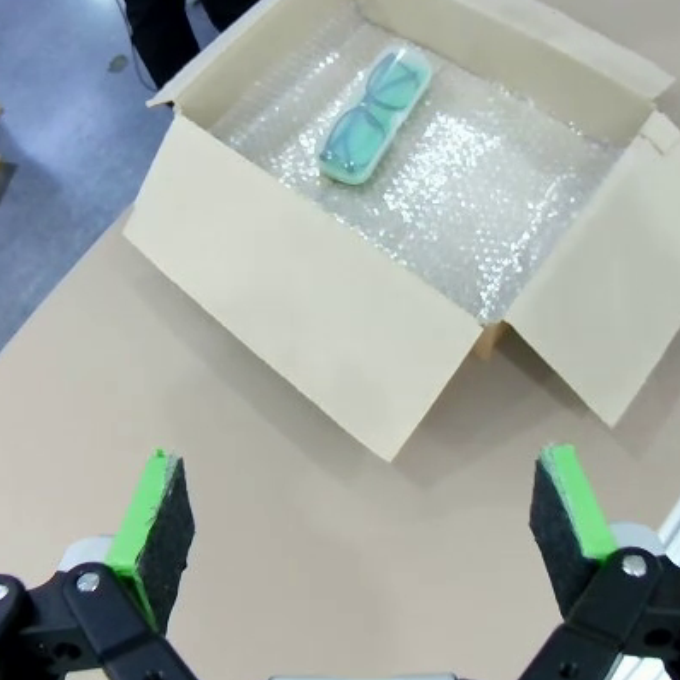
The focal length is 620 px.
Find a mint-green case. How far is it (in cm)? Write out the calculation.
Pixel: (378, 113)
Edges: (356, 104), (398, 131)
Size in pixels = sqrt((398 - 356)^2 + (131 - 104)^2) = 50 px
Real size: about 5.0 cm
Depth = focal length * real size / size in pixels = 620 * 5.0 / 50 = 62.0 cm
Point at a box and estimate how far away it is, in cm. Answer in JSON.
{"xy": [301, 316], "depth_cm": 48.5}
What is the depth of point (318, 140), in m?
0.619
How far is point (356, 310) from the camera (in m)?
0.465
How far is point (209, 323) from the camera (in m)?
0.566
